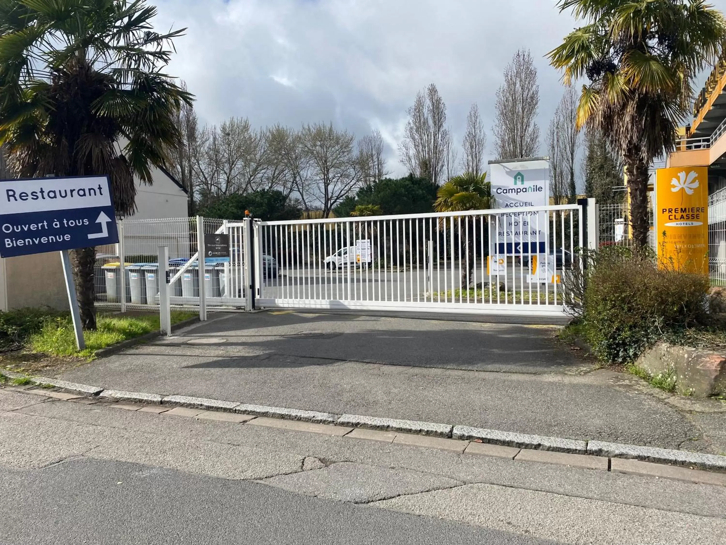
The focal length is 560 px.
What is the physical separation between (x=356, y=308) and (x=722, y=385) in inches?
279

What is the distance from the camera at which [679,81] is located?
9094 millimetres

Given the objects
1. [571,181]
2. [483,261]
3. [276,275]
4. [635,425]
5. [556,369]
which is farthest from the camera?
[571,181]

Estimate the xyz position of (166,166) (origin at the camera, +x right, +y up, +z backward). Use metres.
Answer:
(-3.77, 2.04, -10.82)

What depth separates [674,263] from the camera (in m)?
7.27

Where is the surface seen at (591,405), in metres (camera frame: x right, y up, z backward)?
(2.33, -1.36, -5.75)

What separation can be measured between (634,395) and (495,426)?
1.77 metres

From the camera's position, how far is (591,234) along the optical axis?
30.8ft

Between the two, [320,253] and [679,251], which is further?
[320,253]

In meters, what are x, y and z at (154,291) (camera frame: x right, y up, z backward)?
(-5.09, -0.46, -13.74)

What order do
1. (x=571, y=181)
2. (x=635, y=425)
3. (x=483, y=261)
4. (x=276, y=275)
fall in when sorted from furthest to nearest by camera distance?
(x=571, y=181), (x=276, y=275), (x=483, y=261), (x=635, y=425)

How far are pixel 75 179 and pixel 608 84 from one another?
871 centimetres

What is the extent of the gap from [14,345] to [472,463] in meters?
8.12

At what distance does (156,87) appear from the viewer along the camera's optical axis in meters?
9.66

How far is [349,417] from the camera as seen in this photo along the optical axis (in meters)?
5.74

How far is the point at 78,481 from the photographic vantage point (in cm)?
429

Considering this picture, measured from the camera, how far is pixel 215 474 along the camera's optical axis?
4.42 metres

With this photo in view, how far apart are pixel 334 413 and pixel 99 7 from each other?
25.0 feet

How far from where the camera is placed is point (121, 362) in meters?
8.32

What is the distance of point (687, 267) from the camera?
7.15 m

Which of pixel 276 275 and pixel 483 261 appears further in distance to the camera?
pixel 276 275

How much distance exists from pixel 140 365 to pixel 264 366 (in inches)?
73.8
